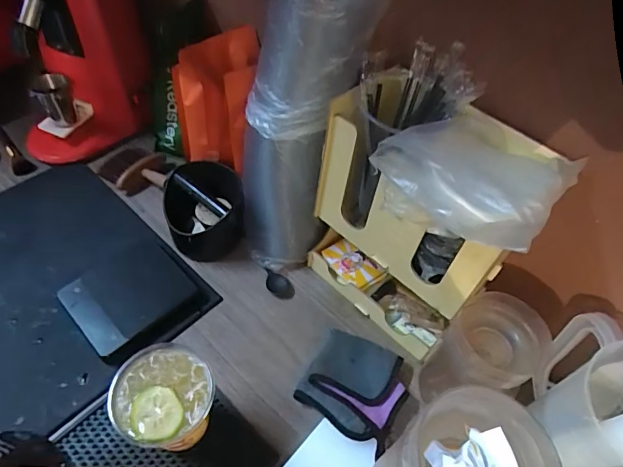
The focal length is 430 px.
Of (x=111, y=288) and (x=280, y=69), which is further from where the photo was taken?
(x=111, y=288)

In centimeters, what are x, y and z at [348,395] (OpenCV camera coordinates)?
(4.5, 19.8, 52.8)

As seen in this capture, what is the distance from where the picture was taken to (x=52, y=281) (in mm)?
609

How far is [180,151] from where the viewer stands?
0.776m

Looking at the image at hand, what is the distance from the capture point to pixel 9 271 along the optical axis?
0.621 metres

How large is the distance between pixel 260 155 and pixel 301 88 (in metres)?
0.105

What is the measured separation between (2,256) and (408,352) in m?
0.603

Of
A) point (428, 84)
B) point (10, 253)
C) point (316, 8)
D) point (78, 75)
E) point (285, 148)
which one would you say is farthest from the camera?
point (78, 75)

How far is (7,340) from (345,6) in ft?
1.870

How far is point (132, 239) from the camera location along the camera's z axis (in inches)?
25.92

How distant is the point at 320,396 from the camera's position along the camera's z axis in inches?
20.67

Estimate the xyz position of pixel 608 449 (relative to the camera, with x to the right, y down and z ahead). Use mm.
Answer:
(290, 211, 424)

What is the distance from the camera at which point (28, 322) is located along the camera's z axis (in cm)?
57.9

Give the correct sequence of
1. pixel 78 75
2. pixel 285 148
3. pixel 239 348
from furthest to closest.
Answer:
pixel 78 75, pixel 239 348, pixel 285 148

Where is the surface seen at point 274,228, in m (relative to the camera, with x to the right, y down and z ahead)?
(-0.052, -0.007, 0.615)

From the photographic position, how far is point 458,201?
335 millimetres

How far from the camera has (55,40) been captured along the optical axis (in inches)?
29.15

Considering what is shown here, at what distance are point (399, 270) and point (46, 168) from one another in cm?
62.7

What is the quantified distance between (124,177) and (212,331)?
31.8 centimetres

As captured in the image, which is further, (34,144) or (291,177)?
(34,144)

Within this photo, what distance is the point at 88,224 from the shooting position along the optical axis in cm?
67.7

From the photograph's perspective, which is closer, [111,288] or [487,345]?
[487,345]

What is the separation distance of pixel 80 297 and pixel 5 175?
1.045ft
